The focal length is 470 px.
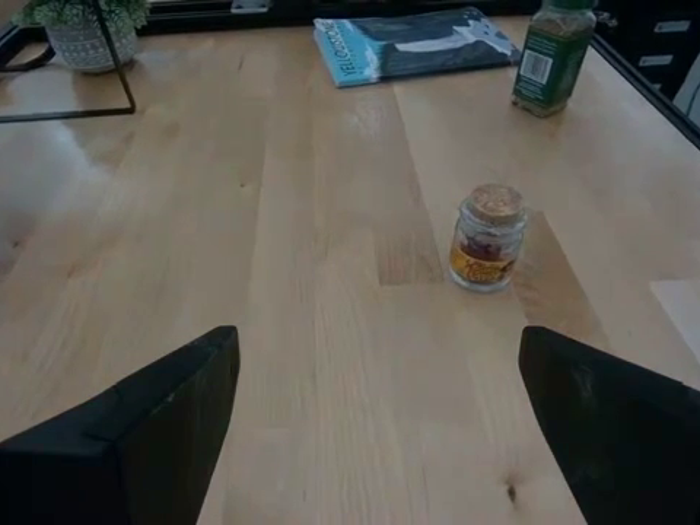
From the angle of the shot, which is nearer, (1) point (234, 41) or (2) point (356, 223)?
(2) point (356, 223)

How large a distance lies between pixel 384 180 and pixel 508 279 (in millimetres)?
134

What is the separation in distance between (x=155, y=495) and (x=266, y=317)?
21.9 centimetres

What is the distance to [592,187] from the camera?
371 millimetres

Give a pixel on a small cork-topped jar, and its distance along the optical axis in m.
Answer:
[487, 238], 0.272 m

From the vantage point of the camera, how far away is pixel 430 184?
378 millimetres

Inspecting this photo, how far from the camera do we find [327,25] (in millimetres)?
583

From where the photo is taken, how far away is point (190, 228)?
34.6cm

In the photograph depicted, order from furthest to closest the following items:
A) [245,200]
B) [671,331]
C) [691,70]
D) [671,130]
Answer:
[691,70]
[671,130]
[245,200]
[671,331]

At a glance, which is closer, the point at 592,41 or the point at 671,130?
the point at 671,130

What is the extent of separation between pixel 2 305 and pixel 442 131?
14.48 inches

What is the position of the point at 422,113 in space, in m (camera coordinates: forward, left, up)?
(0.457, -0.069, 0.144)

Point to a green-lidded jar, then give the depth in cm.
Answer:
(551, 59), 41.9 cm

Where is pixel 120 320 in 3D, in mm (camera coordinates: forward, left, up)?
(287, 142, -36)

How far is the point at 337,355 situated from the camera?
26.6cm

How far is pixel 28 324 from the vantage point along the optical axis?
0.937 feet

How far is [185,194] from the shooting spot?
37.5cm

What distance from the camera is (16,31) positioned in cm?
59.8

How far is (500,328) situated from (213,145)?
29.6 cm
